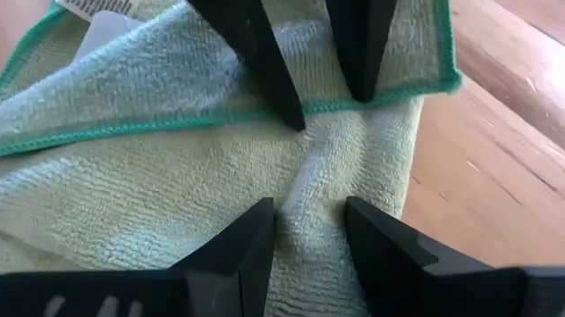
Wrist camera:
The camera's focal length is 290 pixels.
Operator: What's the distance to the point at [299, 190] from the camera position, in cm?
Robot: 11.0
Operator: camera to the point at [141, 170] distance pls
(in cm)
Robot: 11.9
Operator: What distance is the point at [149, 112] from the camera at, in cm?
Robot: 12.2
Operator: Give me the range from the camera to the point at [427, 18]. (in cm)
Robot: 11.4
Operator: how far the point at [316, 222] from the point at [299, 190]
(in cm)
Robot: 1.4
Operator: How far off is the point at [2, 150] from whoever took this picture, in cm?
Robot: 11.7
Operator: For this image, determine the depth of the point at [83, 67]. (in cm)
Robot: 12.1
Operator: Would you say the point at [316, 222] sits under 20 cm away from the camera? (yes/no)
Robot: Yes.
